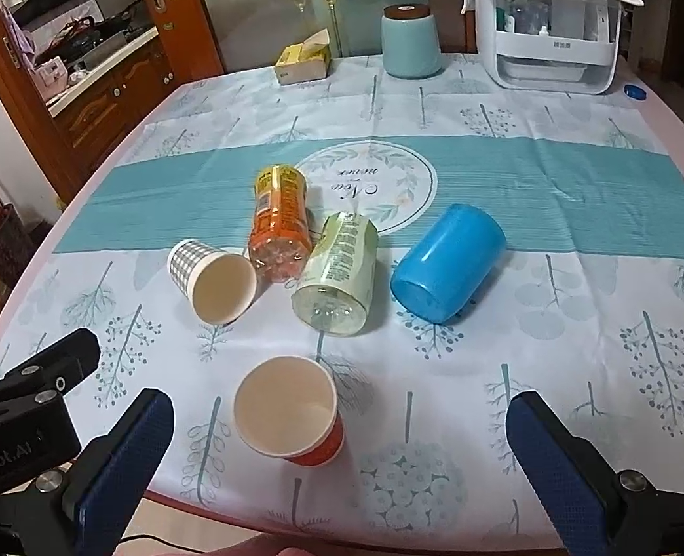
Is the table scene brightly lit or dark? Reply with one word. Bright
Compute the depth difference, the white appliance @ (553, 30) minus the blue cup @ (448, 263). 233 millimetres
Give an estimate of the distance between the yellow tissue box @ (302, 63) and the grey checked paper cup @ (210, 279). 632 millimetres
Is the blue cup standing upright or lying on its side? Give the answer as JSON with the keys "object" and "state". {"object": "blue cup", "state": "lying on its side"}
what depth is the red paper cup @ (289, 410) at 281 millimetres
Depth of the pale green cup @ (338, 273) from the viewer? 367 millimetres
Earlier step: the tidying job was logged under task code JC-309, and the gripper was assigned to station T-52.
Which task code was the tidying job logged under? Task code JC-309
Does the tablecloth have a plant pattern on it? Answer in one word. Yes
